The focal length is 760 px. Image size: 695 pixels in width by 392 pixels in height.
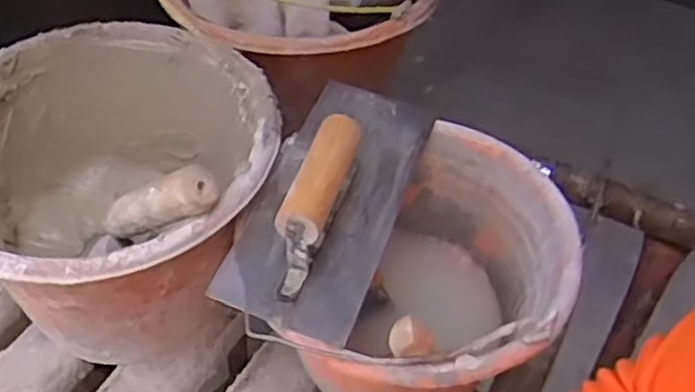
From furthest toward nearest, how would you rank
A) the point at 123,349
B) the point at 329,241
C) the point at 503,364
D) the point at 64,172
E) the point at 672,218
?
the point at 672,218 > the point at 64,172 > the point at 123,349 > the point at 329,241 > the point at 503,364

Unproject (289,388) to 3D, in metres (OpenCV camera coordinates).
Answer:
(-0.050, 0.165, 0.647)

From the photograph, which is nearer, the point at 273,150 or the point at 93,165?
the point at 273,150

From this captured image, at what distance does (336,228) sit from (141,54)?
0.874 feet

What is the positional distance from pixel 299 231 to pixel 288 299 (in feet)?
0.172

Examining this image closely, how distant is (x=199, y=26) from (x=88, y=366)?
0.317 m

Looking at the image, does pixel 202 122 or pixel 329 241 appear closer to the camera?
pixel 329 241

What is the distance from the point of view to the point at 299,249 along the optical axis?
501mm

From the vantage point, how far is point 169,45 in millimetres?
679

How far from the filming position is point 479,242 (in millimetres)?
668

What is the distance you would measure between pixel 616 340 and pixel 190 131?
1.889 ft

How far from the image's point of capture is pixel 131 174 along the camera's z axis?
73.3 cm

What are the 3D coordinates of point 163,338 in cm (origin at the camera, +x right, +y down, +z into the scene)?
(-15.4, 11.9, 62.6)

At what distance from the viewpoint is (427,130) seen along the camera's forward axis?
62.7cm

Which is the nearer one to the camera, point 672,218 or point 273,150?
point 273,150

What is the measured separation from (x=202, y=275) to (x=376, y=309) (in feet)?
0.489

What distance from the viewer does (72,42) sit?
663 mm

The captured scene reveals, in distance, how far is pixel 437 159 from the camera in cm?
65.7

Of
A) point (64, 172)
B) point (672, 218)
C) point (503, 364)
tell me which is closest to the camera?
point (503, 364)

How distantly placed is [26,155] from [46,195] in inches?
1.61

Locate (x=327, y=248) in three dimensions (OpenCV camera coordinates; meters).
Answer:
(-0.014, 0.037, 0.536)

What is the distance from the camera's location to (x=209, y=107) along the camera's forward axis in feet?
2.347

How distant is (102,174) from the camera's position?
2.377 ft
